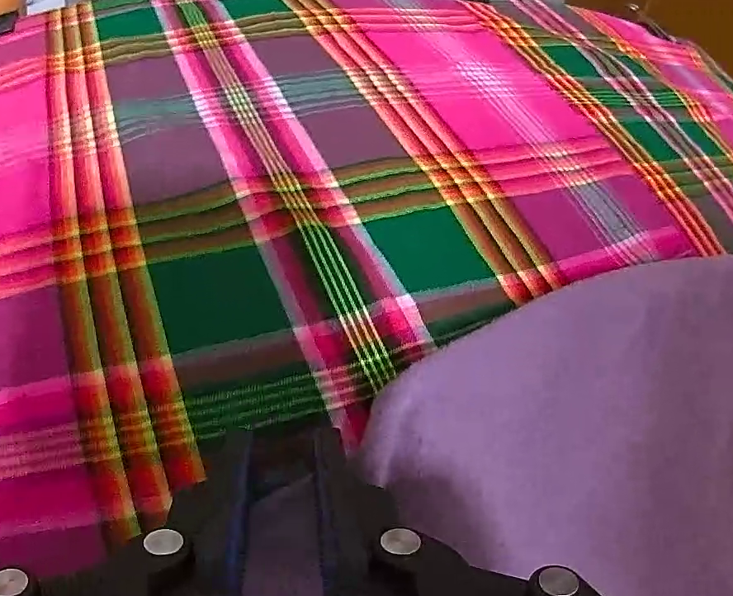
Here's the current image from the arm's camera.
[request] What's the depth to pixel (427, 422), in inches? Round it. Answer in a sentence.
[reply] The range from the camera to pixel (427, 422) is 5in.
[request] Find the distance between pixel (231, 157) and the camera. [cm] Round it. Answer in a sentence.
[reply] From the lens, pixel (231, 157) is about 19cm away.
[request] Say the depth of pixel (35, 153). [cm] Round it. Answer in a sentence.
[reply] Relative to the camera, pixel (35, 153) sits at a depth of 17cm.
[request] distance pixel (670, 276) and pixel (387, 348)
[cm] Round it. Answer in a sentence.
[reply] The real-world distance between pixel (670, 276) and pixel (387, 348) is approximately 12cm.
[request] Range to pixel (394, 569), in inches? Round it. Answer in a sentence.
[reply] From where the picture was taken, pixel (394, 569) is about 3in away.
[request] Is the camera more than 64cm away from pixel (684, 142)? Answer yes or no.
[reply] no
